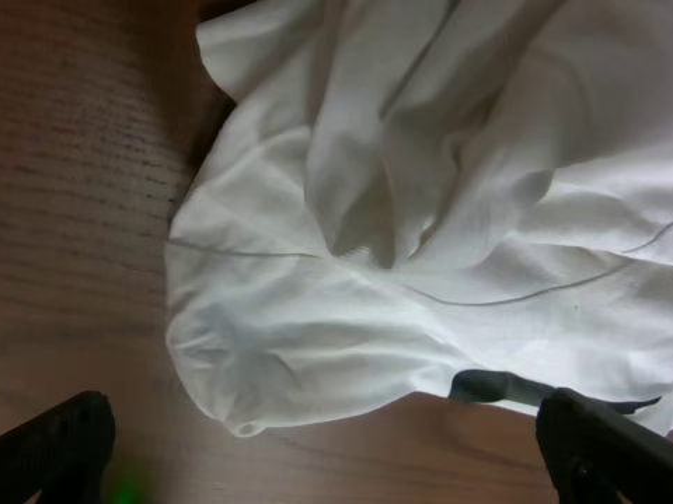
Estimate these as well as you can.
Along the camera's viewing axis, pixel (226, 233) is 0.115m out.
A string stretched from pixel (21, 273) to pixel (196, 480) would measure 0.136m.
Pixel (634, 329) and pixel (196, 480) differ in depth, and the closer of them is pixel (634, 329).
